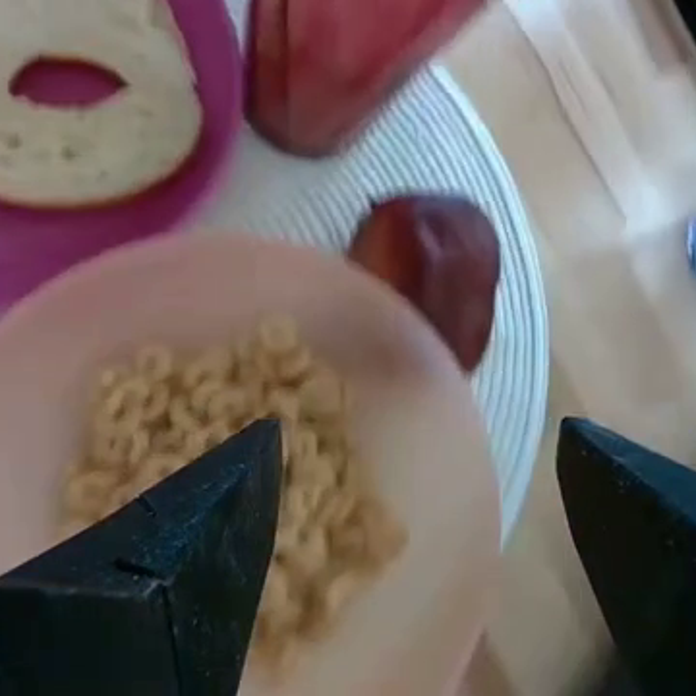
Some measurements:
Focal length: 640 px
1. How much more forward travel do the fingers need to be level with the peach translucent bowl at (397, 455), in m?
Approx. 0.118 m.
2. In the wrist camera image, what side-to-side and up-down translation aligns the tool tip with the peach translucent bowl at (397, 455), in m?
Roughly 0.004 m left and 0.069 m down.
